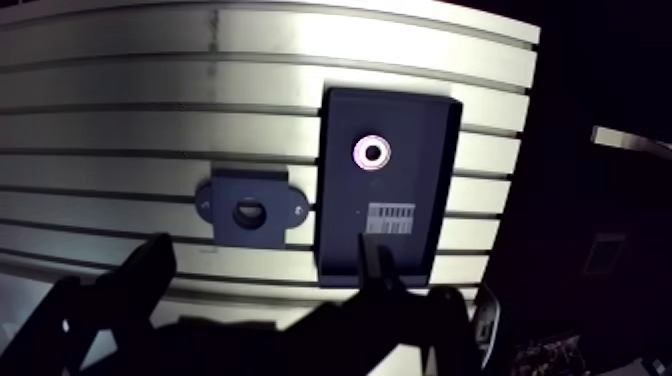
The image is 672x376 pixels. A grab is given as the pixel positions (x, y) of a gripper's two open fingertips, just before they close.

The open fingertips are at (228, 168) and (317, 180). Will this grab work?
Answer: No

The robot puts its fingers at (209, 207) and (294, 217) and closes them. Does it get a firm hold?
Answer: Yes

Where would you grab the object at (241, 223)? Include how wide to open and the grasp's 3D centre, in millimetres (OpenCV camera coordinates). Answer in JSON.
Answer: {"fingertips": [[209, 202], [295, 207]], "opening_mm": 90, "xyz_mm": [-82, 7, 389]}

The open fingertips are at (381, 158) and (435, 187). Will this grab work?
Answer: No

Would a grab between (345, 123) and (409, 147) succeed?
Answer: No

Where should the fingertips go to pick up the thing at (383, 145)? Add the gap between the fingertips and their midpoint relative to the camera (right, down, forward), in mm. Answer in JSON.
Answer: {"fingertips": [[345, 165], [394, 135]], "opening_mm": 56, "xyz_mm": [37, -47, 371]}

